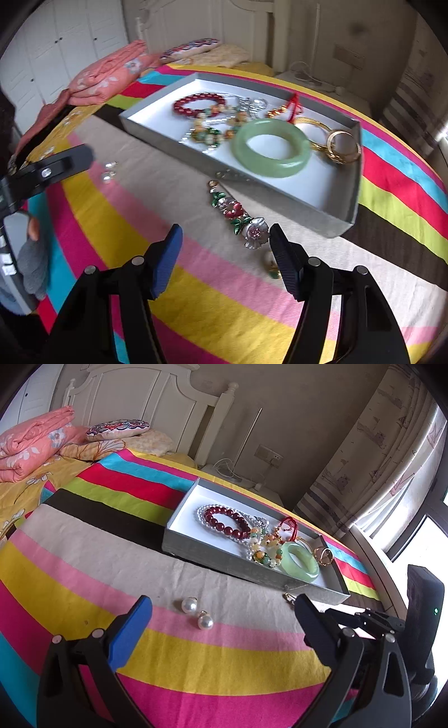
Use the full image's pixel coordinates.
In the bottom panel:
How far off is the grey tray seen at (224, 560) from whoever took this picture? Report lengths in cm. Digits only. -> 18.4
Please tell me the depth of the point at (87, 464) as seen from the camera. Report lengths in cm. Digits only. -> 54.3
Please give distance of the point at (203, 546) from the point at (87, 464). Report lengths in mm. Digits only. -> 812
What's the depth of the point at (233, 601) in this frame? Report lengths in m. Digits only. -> 0.176
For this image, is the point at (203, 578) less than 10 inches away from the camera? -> yes
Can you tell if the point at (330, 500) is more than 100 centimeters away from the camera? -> no
